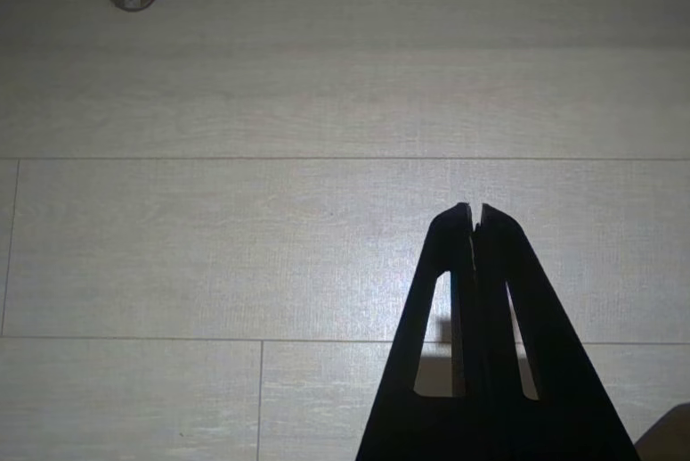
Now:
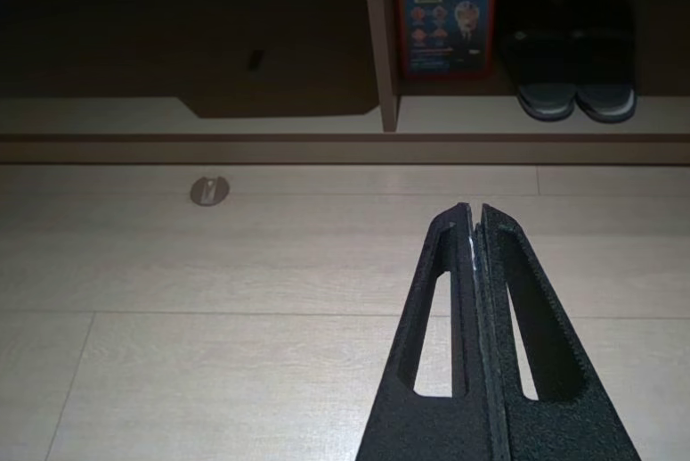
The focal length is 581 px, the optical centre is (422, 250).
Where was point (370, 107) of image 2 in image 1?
out of view
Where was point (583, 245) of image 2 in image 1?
[621, 62]
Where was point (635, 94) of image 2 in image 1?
out of view
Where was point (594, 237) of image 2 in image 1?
[636, 51]
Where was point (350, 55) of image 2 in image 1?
out of view
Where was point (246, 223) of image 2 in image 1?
[187, 35]
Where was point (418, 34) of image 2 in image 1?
out of view
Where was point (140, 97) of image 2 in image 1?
out of view
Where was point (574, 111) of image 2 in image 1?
out of view
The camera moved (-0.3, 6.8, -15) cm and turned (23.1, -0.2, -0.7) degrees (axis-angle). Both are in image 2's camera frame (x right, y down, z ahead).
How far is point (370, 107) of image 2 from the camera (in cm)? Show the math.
In image 1: out of view, so can't triangulate
Estimated depth ≈ 85.2 cm
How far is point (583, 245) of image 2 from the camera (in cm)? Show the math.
In image 1: (621, 62)
Lens distortion: small
Without the rotation = (621, 62) rotated by (-23.1, 0.2, 0.7) degrees = (615, 305)
Parallax in y = 305 - 245 = 60 px
Pixels from centre = 305 - 250 = 55 px
Depth = (focal length · move down - pixels from centre · move ahead) / parallax = (581 · 6.8 - 55 · (-15)) / 60 = (3950.8 - (-825)) / 60 = 4775.8 / 60 = 79.6 cm
